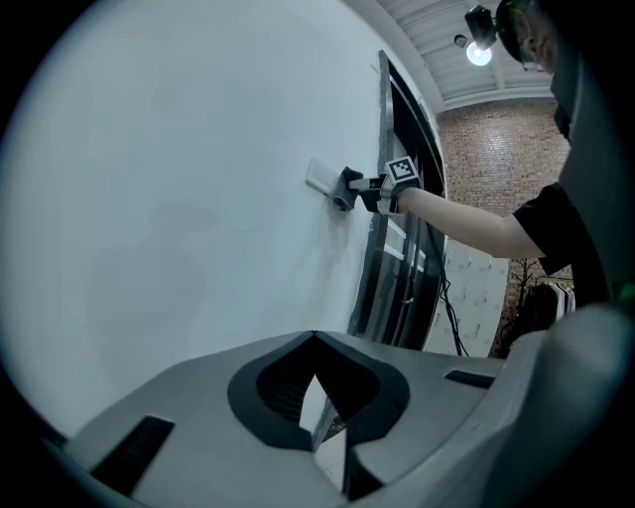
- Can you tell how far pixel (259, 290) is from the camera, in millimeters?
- 298 millimeters
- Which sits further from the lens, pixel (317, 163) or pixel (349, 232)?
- pixel (349, 232)
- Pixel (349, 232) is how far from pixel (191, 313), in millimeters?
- 448 millimeters
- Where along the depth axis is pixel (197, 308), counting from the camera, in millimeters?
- 223 millimeters
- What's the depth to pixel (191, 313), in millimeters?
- 216 millimeters
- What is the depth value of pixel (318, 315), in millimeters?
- 402 millimeters
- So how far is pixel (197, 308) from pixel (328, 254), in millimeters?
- 329 millimeters
